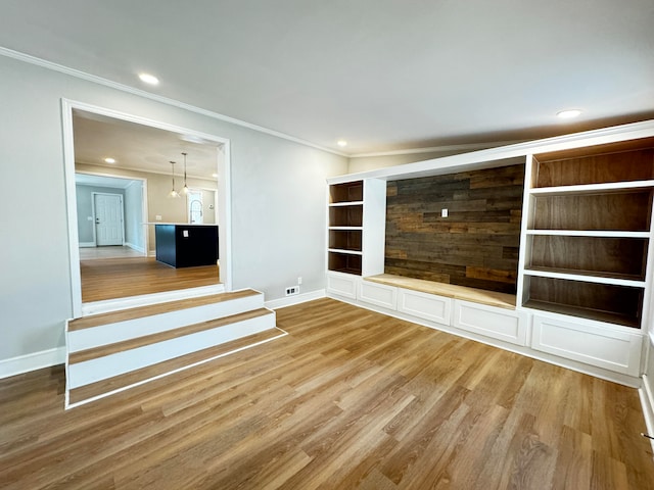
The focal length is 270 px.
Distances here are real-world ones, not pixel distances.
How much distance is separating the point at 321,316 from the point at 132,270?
3.84 m

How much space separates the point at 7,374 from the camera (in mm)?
2260

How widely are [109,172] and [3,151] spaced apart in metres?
5.45

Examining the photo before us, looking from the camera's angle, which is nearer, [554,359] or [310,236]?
[554,359]

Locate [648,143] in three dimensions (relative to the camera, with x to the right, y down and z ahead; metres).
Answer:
(2.83, -0.90, 2.36)

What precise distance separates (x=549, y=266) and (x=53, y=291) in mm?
5054

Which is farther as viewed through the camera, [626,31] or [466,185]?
[466,185]

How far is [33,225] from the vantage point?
7.66 feet

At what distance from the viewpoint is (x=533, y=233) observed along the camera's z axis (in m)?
2.72

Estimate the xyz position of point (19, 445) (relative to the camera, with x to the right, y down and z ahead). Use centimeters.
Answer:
(-183, 120, 160)

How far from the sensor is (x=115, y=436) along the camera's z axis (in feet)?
5.53

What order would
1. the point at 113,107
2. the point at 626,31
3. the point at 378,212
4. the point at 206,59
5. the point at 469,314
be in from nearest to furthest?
1. the point at 626,31
2. the point at 206,59
3. the point at 113,107
4. the point at 469,314
5. the point at 378,212

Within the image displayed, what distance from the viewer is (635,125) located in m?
2.20

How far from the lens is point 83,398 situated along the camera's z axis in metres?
2.03

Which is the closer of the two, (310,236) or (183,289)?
(183,289)

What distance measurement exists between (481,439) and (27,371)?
12.0 ft

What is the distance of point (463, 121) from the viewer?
3.07 m

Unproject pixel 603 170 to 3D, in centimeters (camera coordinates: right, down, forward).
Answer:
(280, -75, 271)

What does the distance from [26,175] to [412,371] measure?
12.5 ft

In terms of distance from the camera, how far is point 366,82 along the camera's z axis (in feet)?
7.70

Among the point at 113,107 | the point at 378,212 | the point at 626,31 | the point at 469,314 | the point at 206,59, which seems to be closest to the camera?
the point at 626,31

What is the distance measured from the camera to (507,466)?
1.51 meters

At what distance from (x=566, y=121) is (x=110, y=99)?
4.76 m
